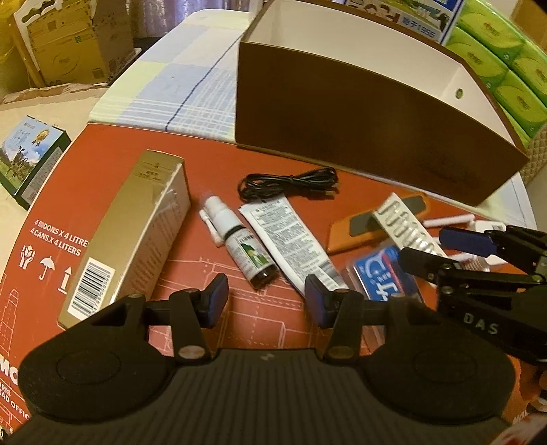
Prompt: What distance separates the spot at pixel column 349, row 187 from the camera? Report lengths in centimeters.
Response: 25.8 cm.

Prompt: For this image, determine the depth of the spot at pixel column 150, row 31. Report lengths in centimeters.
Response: 117.8 cm.

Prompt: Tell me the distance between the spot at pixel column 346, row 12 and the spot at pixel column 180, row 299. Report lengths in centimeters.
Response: 42.4 cm.

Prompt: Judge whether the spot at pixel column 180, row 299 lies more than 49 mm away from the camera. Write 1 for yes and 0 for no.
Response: 1

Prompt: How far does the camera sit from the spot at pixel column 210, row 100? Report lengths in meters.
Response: 0.291 m.

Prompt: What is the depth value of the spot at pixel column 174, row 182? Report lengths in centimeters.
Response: 17.2 cm.

